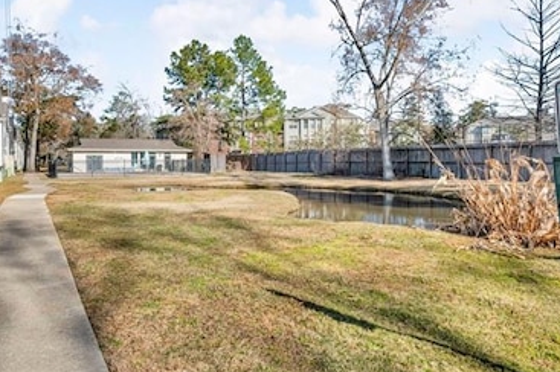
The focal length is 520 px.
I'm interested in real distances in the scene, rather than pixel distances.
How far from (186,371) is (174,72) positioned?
55.9 m

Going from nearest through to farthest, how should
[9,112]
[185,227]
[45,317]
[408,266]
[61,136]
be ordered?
[45,317] < [408,266] < [185,227] < [9,112] < [61,136]

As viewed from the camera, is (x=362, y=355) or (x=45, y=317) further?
(x=45, y=317)

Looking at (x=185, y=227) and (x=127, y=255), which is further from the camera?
(x=185, y=227)

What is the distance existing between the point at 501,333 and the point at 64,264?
4.90 metres

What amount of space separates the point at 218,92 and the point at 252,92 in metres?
3.81

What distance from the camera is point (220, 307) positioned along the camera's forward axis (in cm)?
454

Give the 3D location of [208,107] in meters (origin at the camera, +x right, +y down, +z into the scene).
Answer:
(-7.32, -8.14, 54.11)

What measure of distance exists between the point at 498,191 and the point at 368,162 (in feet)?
77.0

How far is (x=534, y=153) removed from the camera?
2064 cm

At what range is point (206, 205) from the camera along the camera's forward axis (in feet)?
45.4

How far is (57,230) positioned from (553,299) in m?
7.61

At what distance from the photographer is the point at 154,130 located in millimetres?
64797

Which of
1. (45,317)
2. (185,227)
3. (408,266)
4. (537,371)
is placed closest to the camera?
(537,371)

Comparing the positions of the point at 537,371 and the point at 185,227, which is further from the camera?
the point at 185,227

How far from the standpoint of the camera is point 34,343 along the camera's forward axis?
12.6 feet

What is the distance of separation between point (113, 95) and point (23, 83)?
23210 millimetres

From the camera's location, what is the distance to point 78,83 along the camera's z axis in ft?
155

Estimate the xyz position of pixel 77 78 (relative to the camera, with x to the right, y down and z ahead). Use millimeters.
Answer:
(-17751, -9506, 46784)

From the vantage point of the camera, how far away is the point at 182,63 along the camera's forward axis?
5479 centimetres

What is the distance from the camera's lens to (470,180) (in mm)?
8914

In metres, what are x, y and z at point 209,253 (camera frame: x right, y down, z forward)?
(-0.90, 0.87, 6.93)

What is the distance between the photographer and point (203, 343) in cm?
373
